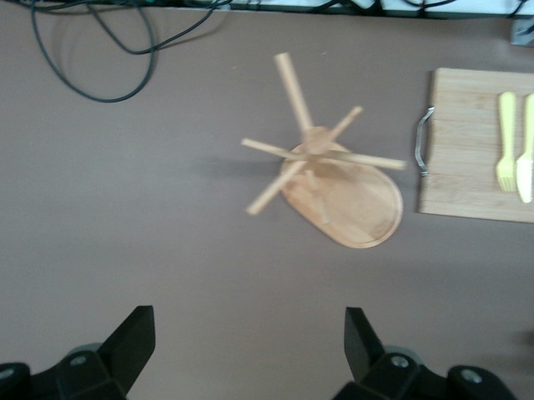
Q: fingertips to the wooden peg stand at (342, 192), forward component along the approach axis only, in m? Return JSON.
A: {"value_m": 0.385}
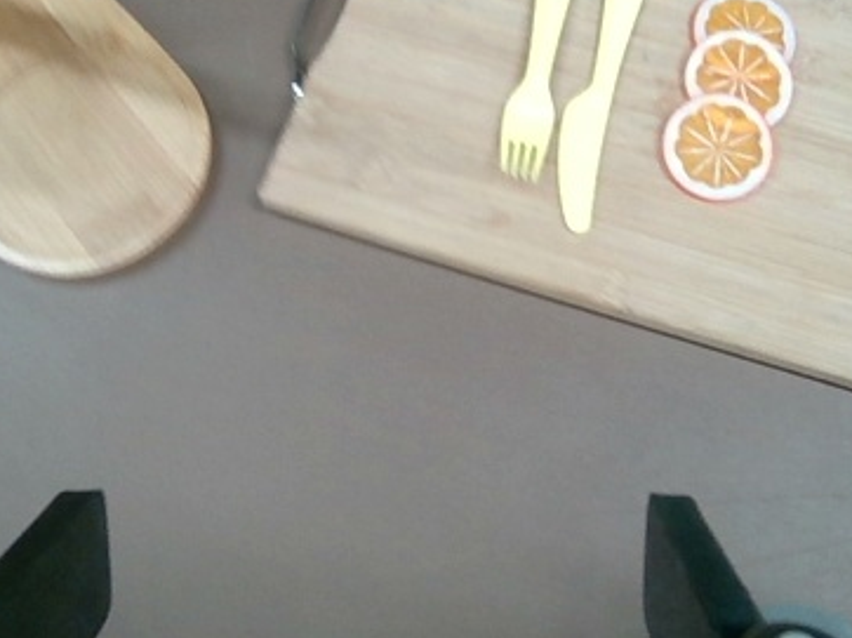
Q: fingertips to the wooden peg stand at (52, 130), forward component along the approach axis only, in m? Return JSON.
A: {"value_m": 0.327}
